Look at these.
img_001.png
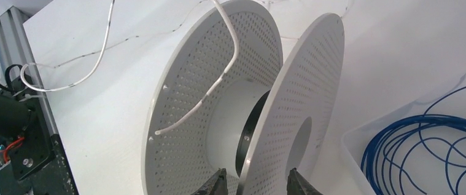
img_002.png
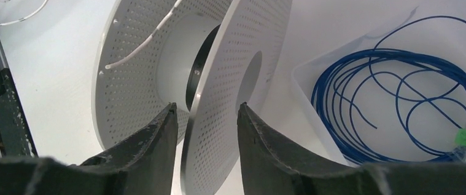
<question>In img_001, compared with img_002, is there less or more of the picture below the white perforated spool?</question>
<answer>Less</answer>
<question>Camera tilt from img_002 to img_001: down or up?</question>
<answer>Up</answer>
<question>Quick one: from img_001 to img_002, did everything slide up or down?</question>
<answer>Up</answer>
